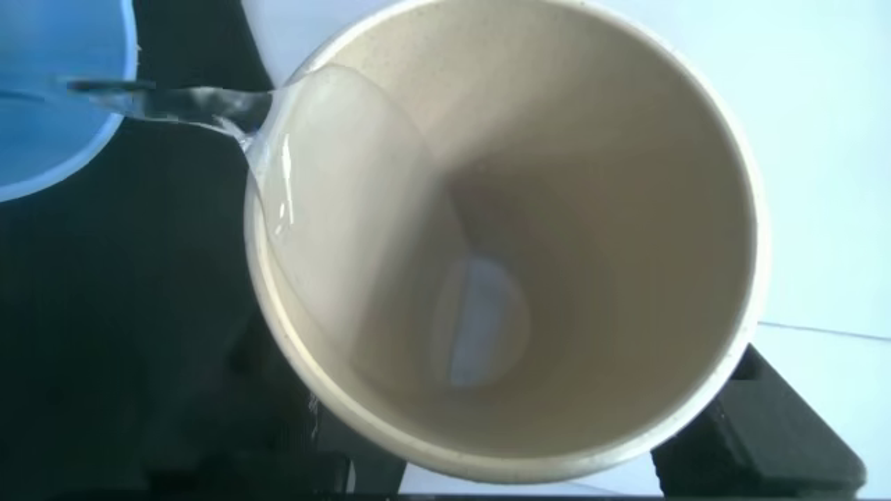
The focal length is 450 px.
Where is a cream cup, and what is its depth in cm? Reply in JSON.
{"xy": [557, 209], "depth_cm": 11.9}
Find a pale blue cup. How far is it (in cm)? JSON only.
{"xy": [49, 98], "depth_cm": 11.8}
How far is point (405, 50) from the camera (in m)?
0.085
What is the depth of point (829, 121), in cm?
34.3
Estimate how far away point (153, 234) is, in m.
0.222
